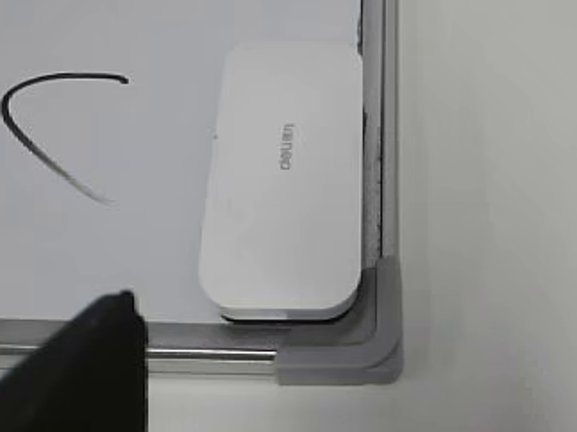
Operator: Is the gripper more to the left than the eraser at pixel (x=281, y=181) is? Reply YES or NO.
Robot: NO
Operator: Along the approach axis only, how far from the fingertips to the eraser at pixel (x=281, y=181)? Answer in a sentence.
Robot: Along the tool axis, the eraser at pixel (x=281, y=181) sits beyond the tool tip by 0.219m.
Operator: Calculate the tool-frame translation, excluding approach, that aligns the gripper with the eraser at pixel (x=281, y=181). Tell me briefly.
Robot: Go 0.033m to the left and 0.078m down.
